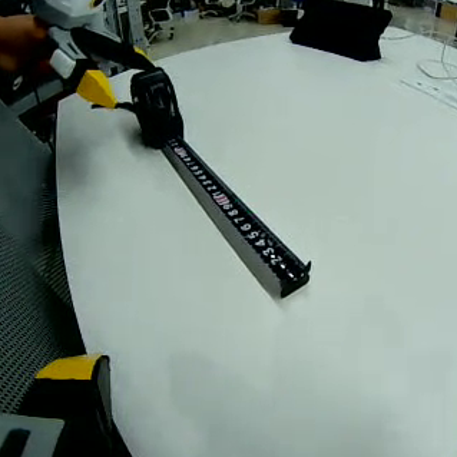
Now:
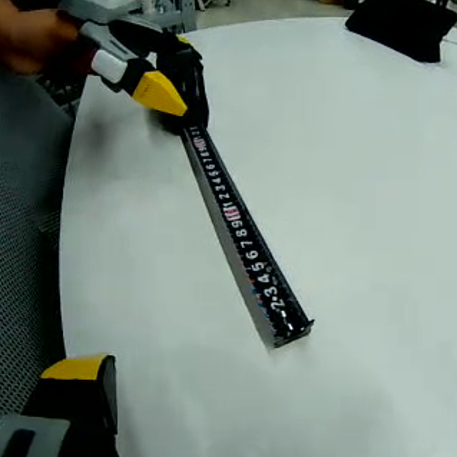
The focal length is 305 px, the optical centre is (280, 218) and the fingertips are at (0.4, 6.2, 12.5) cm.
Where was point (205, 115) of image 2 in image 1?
[180, 128]
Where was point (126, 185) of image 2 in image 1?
[118, 194]
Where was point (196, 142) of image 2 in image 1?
[177, 151]
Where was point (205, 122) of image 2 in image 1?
[181, 133]
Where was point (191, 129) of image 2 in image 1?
[170, 142]
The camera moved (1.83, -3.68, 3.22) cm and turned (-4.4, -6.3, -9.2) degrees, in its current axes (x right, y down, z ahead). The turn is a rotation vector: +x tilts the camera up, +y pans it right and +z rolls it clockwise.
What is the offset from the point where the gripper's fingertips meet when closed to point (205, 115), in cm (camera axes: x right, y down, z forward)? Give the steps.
Same point in image 1: (180, 128)
Lens distortion: too large to triangulate
Depth by eye: about 30.2 cm
Right of the camera: about -7.9 cm
Down from the camera: about -10.9 cm
Offset = (right, down, depth) - fingertips = (-7.9, -10.9, 30.2) - (0.4, 6.2, 12.5) = (-8.3, -17.1, 17.7) cm
If I closed now, would that point be between the fingertips? no
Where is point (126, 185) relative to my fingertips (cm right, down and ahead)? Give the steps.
Same point in image 1: (118, 194)
Lens distortion: noticeable, but triangulation still works here
Corrected for the turn = (118, 194) rotated by (4.4, 6.3, 9.2) degrees = (164, 150)
Disparity in x = 164 - 126 = 38 px
Pixels from centre = 164 - 280 = -116 px
Depth = (focal length * move right - pixels from centre * move ahead) / disparity = (305 * 1.83 - (-116) * 3.22) / 38 = (558.15 - (-373.52)) / 38 = 931.67 / 38 = 24.5 cm
Right of the camera: about -13.7 cm
Down from the camera: about -2.9 cm
Offset = (right, down, depth) - fingertips = (-13.7, -2.9, 24.5) - (0.4, 6.2, 12.5) = (-14.1, -9.1, 12.0) cm
If I closed now, would that point be between the fingertips? no
